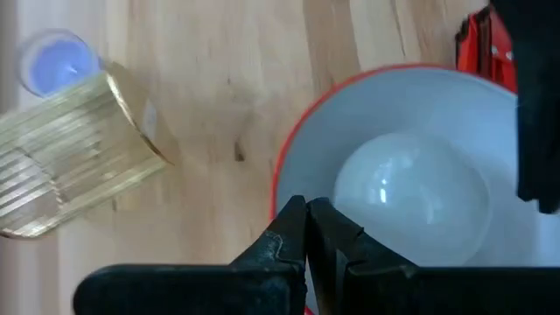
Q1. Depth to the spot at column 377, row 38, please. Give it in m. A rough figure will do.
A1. Close to 0.25m.

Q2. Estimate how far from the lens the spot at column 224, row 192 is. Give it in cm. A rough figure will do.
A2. Somewhere near 23cm.

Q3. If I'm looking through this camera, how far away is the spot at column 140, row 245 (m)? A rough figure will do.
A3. About 0.22m from the camera.

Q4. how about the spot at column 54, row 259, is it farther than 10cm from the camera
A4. yes

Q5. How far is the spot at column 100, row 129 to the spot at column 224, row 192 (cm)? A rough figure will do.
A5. Approximately 11cm.

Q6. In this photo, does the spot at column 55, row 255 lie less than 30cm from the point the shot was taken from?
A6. yes

